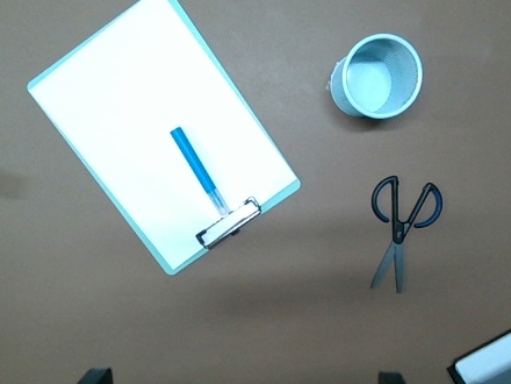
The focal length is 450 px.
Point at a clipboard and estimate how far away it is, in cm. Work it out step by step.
Location: (145, 77)
Opposite edges: (98, 181), (234, 83)
Size in pixels = √((234 - 98)² + (181 - 83)²) = 168 px
Real size ≈ 22.2 cm
Distance = focal length × real size / size in pixels = 450 × 22.2 / 168 = 59.5 cm
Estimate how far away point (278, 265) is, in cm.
62.7
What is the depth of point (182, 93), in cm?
58.2
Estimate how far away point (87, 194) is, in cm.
60.0
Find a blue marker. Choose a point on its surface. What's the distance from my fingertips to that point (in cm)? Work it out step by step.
Where the fingertips would meet: pixel (249, 383), depth ≈ 16.4 cm
Blue marker: pixel (177, 133), depth ≈ 57.5 cm
Forward = object depth - fingertip depth = 57.5 - 16.4 = 41.1 cm
Right of the fingertips ≈ -12.0 cm
Down from the fingertips ≈ -17.0 cm
Distance = √(forward² + right² + down²) = √(41.1² + (-12.0)² + (-17.0)²) = 46.1 cm
